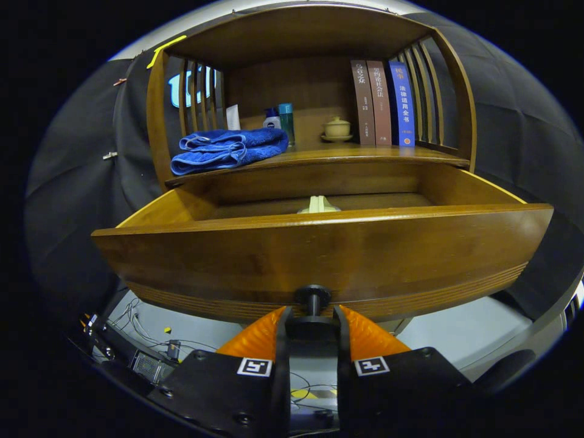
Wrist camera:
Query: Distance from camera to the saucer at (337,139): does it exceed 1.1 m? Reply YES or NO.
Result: NO.
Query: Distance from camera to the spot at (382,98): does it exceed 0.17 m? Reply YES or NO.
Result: YES.
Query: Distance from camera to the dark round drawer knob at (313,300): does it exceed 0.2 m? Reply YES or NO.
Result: NO.
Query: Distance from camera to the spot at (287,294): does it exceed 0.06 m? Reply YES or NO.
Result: YES.
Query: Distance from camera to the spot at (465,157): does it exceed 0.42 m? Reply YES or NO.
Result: NO.
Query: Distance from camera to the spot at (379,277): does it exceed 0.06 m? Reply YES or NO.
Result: YES.
